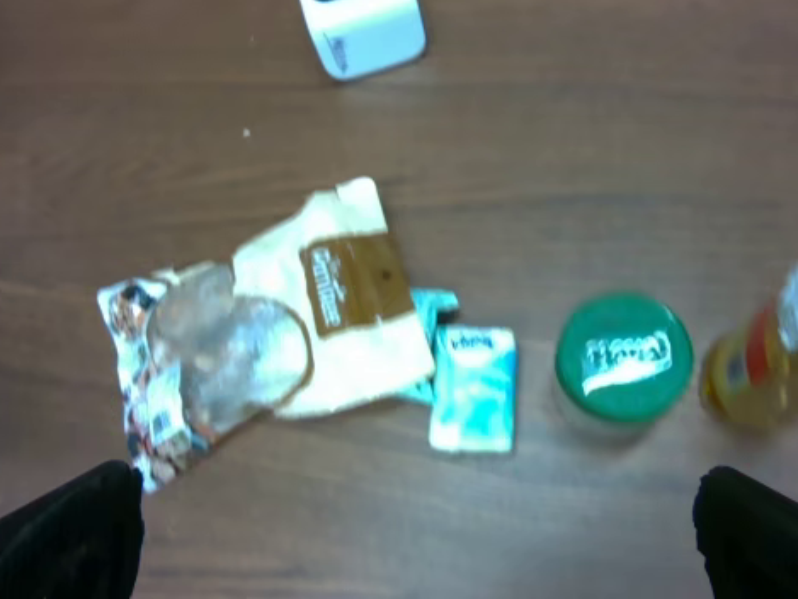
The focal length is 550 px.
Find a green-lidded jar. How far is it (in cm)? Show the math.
Location: (625, 358)
Endpoints: (555, 365), (691, 365)
Apparent span = 691 - 555 = 136 px
Real span: about 6.5 cm
Distance from the camera = focal length * real span / apparent span = 550 * 6.5 / 136 = 26.3 cm
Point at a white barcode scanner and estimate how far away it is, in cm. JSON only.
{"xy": [363, 19], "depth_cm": 43.2}
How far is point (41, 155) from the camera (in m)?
0.515
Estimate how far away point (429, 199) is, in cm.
42.5
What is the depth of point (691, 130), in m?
0.409
